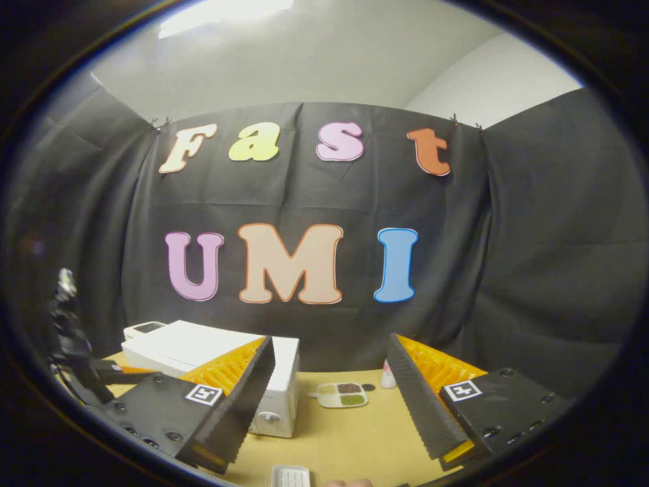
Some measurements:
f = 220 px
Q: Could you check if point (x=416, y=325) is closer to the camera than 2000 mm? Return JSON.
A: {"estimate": true}
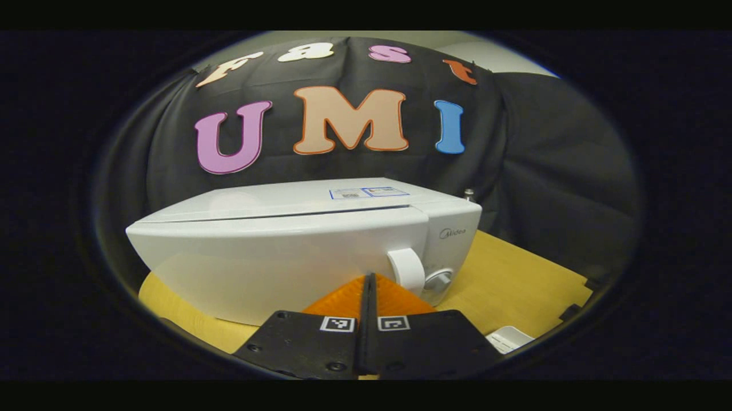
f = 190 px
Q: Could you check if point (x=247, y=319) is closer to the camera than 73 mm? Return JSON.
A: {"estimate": false}
